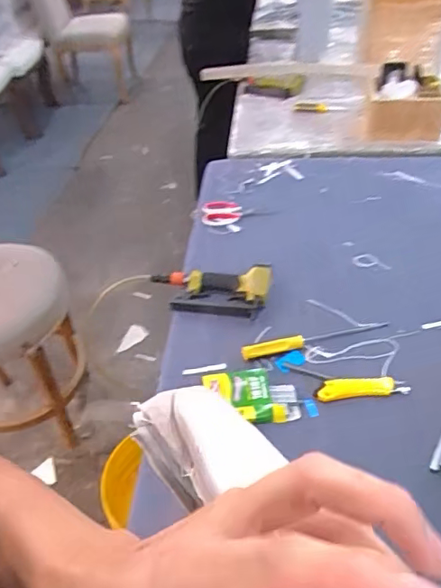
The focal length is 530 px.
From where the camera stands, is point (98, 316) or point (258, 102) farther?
point (98, 316)

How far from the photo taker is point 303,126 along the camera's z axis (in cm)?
178.7

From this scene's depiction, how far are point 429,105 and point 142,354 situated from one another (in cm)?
130.7

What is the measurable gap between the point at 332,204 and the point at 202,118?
1375mm

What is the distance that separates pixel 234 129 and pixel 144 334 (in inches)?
33.95

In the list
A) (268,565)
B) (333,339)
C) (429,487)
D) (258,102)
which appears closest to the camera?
(268,565)

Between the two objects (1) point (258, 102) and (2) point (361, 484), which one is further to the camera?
(1) point (258, 102)

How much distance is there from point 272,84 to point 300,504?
79.37 inches

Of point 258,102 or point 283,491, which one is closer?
point 283,491

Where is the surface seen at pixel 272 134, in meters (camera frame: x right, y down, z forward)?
(0.178, -0.541, 1.799)

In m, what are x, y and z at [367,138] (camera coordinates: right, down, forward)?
(0.475, -0.503, 1.715)

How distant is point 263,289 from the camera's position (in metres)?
1.062

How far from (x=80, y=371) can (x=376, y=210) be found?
43.21 inches

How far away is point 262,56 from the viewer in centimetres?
225.6

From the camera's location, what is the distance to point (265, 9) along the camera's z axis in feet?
7.942

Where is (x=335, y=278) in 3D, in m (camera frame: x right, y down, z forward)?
(0.258, -0.036, 1.188)

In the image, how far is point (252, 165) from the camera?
1.563 metres

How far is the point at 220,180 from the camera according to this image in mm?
1557

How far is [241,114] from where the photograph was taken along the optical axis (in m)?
1.800

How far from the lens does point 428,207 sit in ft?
4.359

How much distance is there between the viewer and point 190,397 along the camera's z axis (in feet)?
1.841

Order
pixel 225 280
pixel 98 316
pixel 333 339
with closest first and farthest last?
pixel 333 339 < pixel 225 280 < pixel 98 316

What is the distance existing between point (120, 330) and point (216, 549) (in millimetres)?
1940
